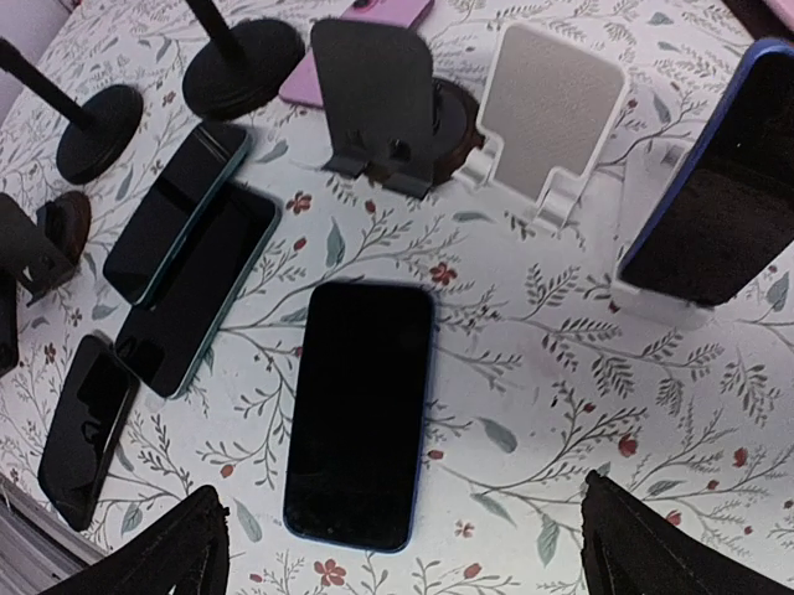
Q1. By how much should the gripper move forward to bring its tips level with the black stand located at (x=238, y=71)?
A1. 27.7cm

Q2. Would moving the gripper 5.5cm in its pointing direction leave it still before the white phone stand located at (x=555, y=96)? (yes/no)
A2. Yes

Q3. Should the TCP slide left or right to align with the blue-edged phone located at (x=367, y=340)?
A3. Left

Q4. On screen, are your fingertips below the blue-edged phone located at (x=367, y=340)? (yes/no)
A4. Yes

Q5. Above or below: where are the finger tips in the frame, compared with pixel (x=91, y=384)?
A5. Below

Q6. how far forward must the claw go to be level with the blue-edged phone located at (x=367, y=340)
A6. 13.4cm

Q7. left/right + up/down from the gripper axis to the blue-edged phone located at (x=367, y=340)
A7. Left: 1.7cm / down: 3.2cm

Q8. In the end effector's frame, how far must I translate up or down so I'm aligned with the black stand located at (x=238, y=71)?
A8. Up: 12.6cm

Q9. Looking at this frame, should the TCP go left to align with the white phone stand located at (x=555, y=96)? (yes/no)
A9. No

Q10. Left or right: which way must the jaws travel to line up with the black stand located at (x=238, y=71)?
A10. Left

